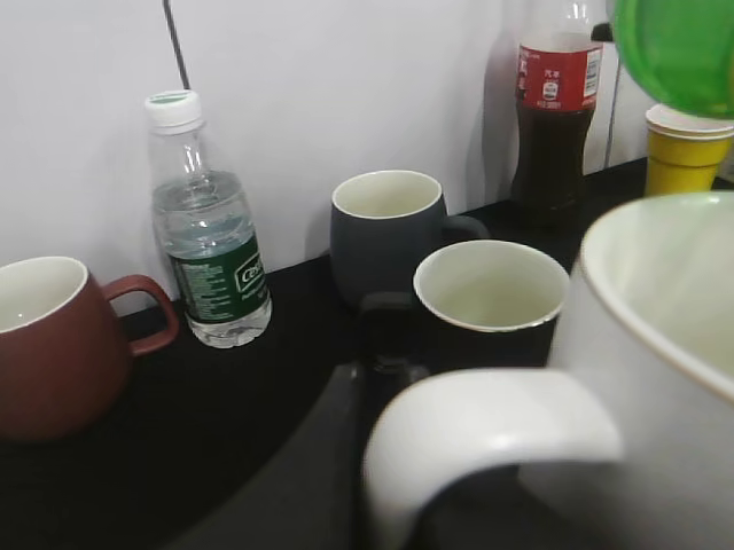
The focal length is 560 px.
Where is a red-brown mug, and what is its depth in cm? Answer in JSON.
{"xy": [67, 354], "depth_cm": 31.6}
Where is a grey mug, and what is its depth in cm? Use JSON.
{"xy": [391, 220], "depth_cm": 37.3}
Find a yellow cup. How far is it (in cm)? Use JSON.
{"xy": [689, 146], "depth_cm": 42.2}
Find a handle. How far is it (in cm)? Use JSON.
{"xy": [131, 283], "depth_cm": 35.6}
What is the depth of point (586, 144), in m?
0.56
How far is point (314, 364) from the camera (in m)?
0.37
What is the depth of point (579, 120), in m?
0.45
